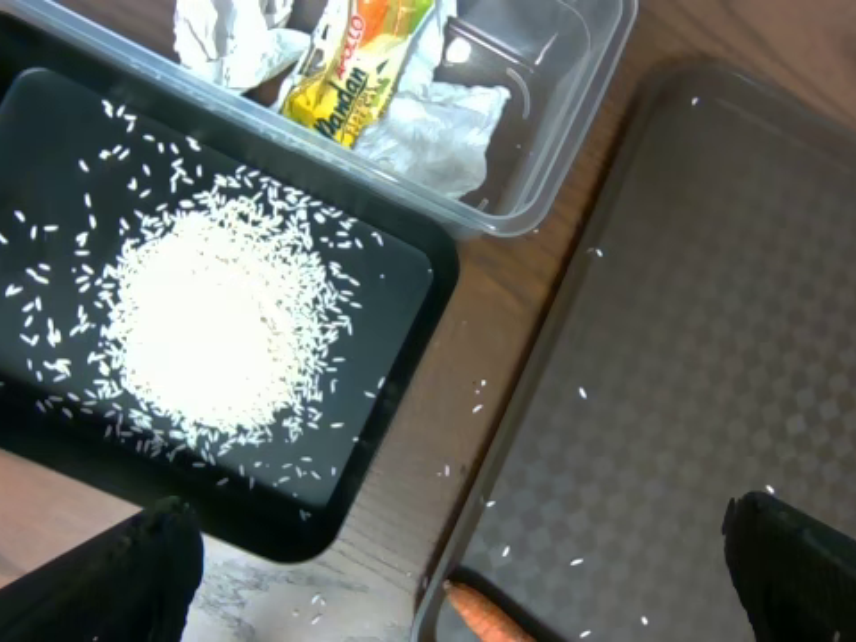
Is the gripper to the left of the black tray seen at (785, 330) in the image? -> Yes.
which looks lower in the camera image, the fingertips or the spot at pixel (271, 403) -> The fingertips.
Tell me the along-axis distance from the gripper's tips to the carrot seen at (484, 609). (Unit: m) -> Roughly 0.152 m.
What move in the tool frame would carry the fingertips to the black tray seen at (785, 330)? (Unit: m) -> 0.206 m to the right, 0.093 m down, 0.254 m forward.
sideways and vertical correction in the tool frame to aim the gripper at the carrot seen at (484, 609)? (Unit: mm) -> 15 mm to the right, 219 mm down.
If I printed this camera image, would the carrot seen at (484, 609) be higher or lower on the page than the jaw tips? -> Lower.
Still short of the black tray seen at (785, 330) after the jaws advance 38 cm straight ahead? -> No.
